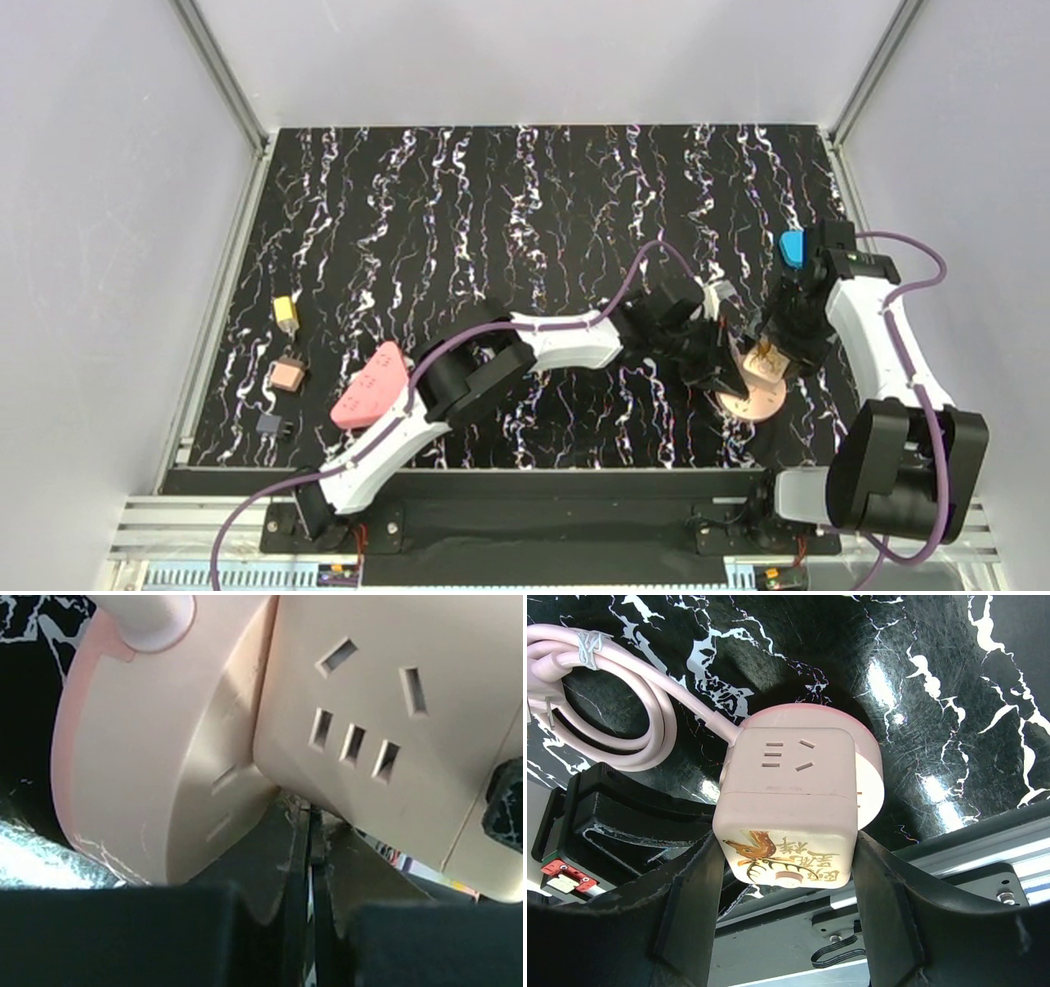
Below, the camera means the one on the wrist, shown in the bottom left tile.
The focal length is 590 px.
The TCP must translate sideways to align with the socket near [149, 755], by 27 millimeters to the left.
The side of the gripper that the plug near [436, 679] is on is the right.
